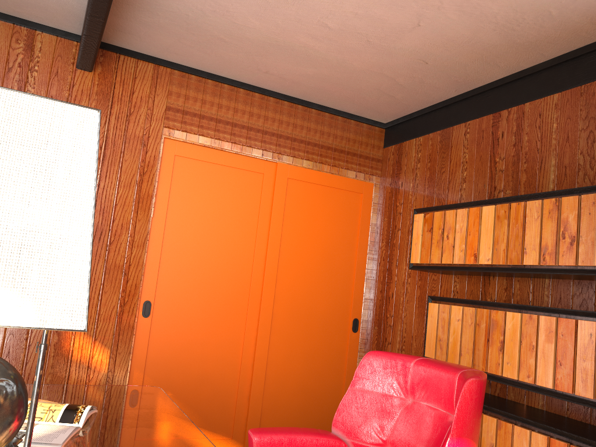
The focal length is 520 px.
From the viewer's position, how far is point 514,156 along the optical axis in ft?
9.94

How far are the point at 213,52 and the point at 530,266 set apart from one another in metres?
2.24

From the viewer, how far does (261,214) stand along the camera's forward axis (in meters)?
3.78

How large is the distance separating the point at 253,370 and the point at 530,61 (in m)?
2.65

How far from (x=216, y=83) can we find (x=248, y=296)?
5.01 feet

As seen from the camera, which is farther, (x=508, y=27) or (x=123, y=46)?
(x=123, y=46)

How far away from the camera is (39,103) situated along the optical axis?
0.62m

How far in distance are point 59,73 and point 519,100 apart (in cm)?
279

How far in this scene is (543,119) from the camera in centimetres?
289

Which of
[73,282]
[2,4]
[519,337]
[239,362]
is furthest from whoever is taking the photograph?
[239,362]

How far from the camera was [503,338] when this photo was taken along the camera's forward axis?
8.28 ft

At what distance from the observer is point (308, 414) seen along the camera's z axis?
3832 millimetres

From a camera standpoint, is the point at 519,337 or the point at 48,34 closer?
the point at 519,337

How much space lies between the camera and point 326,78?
11.4ft

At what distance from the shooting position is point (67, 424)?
5.56ft

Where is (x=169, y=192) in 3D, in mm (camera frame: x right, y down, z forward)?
(-870, -207, 3500)

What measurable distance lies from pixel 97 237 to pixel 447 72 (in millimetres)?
2406

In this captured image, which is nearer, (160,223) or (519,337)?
(519,337)

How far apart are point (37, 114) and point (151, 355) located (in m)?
3.01

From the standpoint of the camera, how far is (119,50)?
333 centimetres

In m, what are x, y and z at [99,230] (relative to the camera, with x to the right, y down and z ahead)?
(-1.24, 0.04, 3.23)

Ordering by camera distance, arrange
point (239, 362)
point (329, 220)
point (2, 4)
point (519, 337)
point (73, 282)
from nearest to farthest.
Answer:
point (73, 282), point (519, 337), point (2, 4), point (239, 362), point (329, 220)

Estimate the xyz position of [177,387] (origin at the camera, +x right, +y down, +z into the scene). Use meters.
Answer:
(-0.81, 1.10, 3.44)
